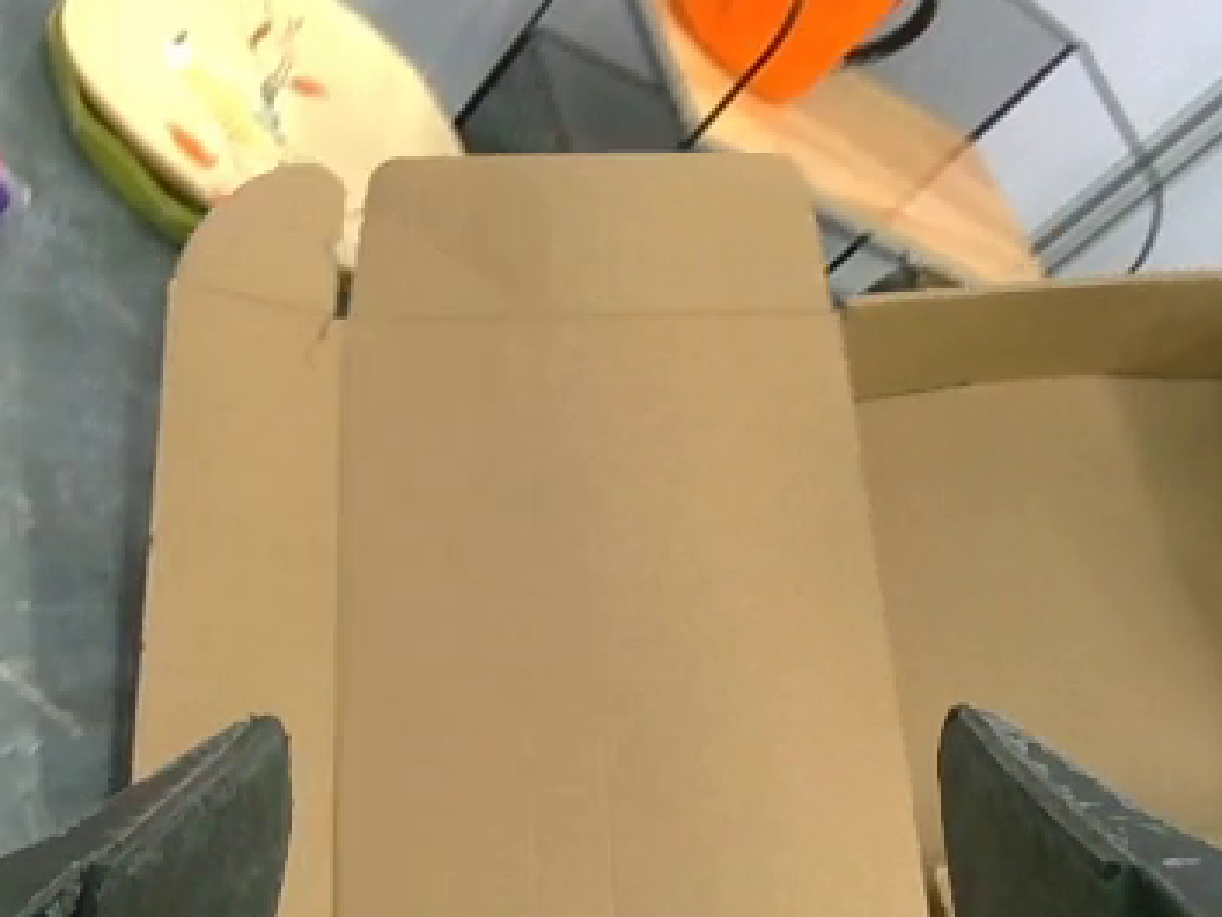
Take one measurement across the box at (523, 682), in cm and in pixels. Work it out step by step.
True size ≈ 20.9 cm
Endpoints: (139, 716), (886, 651)
Size in the image = √((886 − 139)² + (716 − 651)²) = 750 px
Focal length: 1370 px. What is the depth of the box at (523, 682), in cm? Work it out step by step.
Depth = focal length × true size ÷ size in the image = 1370 × 20.9 ÷ 750 = 38.2 cm
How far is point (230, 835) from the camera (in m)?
0.13
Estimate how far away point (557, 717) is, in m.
0.38
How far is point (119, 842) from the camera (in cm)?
10.3
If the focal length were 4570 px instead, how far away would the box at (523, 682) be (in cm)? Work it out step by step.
Depth = focal length × true size ÷ size in the image = 4570 × 20.9 ÷ 750 = 127.4 cm
